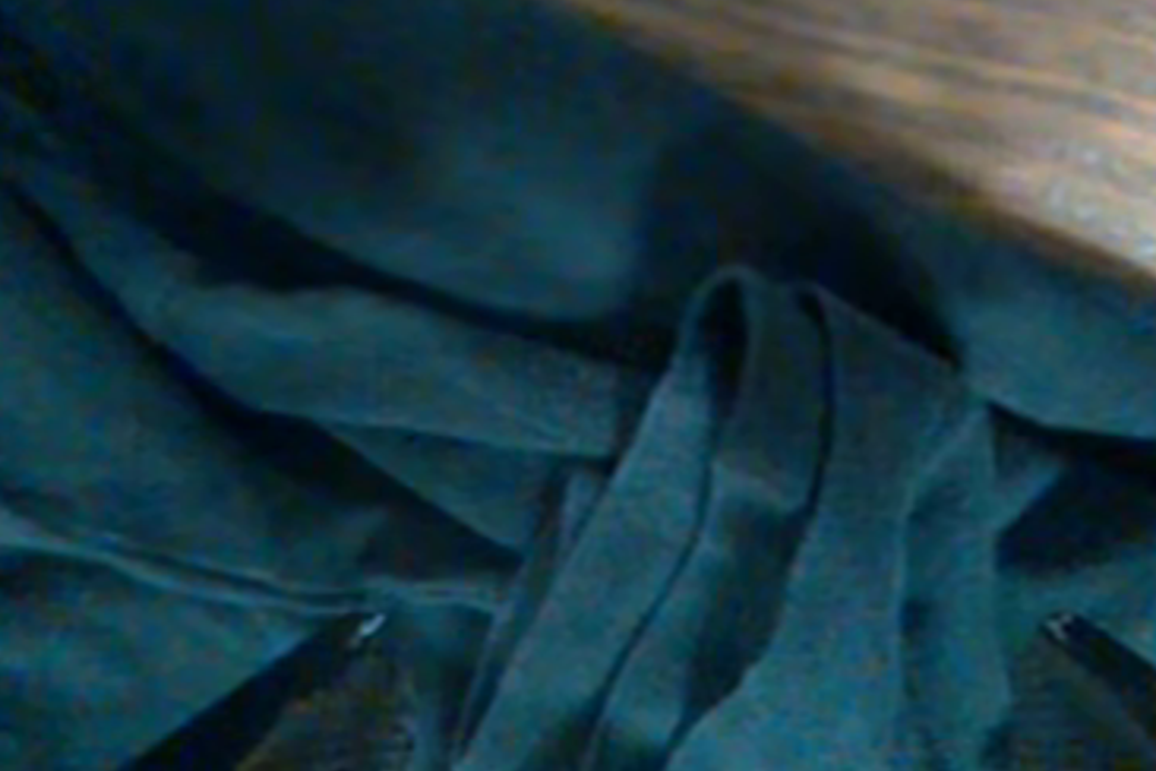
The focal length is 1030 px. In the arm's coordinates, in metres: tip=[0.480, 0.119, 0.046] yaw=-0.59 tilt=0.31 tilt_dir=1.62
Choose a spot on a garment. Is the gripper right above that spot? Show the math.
Garment: at (279, 301)
Where the gripper would land: (756, 535)
Gap right in the image ≈ -0.066 m
Gap up in the image ≈ 0.025 m
Image right, in the arm's axes = (cos(yaw), sin(yaw)) = (cos(-0.59), sin(-0.59)) = (0.831, -0.556)
Image up, in the arm's axes = (-sin(yaw), cos(yaw)) = (0.556, 0.831)
Move = gap right · image right + gap up · image up = -0.066 · (0.831, -0.556) + 0.025 · (0.556, 0.831) = (-0.041, 0.057) m
Target = tip + move = (0.480, 0.119) + (-0.041, 0.057) = (0.439, 0.176) m
Length of the move = √((-0.041)² + 0.057²) = 0.070 m
Lined up (within 0.02 m)? 0.070 ≥ 0.02, so no
